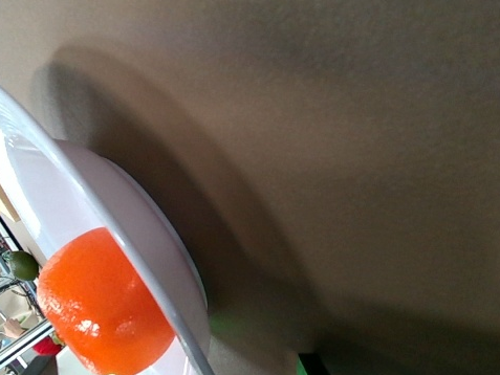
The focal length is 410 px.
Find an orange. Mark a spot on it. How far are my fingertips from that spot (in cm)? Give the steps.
Where the fingertips would meet: pixel (179, 358), depth ≈ 16.4 cm
Orange: pixel (103, 302), depth ≈ 17.6 cm
Forward = object depth - fingertip depth = 17.6 - 16.4 = 1.2 cm
Right of the fingertips ≈ -3.4 cm
Down from the fingertips ≈ -2.0 cm
Total distance = √(forward² + right² + down²) = √(1.2² + (-3.4)² + (-2.0)²) = 4.1 cm
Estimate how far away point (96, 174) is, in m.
0.137
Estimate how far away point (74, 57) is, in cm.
16.4
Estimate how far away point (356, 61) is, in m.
0.072
